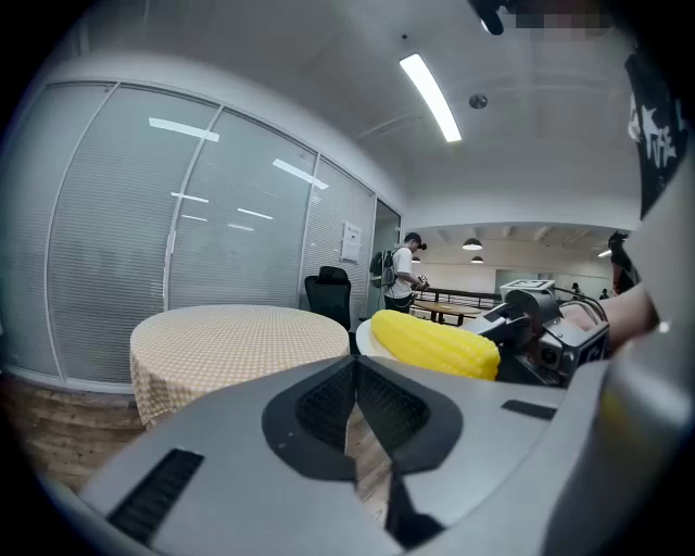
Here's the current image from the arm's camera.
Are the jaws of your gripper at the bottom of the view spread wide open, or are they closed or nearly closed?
The gripper's jaws are closed or nearly closed, with their tips close together.
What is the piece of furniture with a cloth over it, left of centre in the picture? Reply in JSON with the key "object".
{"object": "round table with a checkered tablecloth"}
So how far away from us is the table at (x=227, y=337) in this picture?
About 0.5 metres
I need the actual distance from the surface at (x=383, y=200) to the surface at (x=405, y=165), not the on-screen one.
About 1.3 metres
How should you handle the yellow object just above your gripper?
Grip gently around its middle.
Measure the straight-line distance from the surface at (x=359, y=181) to the table at (x=227, y=337).
About 2.2 metres
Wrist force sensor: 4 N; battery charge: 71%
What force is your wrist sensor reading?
My wrist force sensor is reading 4 N.
